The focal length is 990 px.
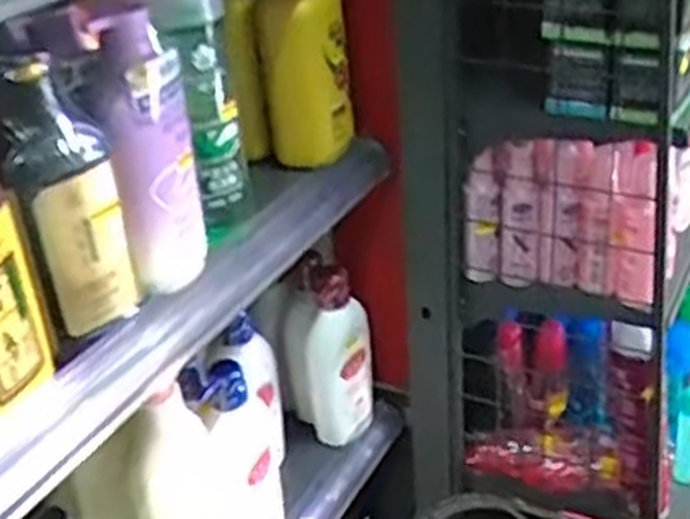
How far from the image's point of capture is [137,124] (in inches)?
26.62

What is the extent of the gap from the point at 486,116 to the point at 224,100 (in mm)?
278

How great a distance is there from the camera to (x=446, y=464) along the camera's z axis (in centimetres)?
114.0

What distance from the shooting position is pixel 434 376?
1.088 m

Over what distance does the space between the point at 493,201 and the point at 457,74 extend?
143 mm

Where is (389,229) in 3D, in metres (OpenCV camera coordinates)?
(0.045, -0.031, 1.003)

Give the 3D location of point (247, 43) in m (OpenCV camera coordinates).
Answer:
(-0.086, -0.191, 0.876)

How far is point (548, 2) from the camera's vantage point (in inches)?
32.36

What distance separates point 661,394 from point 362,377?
1.030 feet

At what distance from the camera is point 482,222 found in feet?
3.219

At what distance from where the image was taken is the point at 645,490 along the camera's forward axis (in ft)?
3.606

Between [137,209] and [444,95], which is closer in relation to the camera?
[137,209]

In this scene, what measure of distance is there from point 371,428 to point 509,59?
462mm

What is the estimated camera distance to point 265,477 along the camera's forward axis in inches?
36.49

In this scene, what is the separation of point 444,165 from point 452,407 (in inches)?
11.77

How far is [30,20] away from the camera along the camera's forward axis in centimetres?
70.5

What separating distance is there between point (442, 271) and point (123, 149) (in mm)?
431

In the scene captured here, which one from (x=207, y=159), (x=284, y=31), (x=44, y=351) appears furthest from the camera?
(x=284, y=31)

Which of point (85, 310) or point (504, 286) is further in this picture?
point (504, 286)

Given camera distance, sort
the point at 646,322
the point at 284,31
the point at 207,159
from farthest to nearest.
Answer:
the point at 646,322 > the point at 284,31 > the point at 207,159

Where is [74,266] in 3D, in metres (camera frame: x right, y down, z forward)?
(-0.178, 0.005, 0.660)

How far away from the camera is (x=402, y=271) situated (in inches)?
40.22

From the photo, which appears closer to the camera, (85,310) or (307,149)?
(85,310)
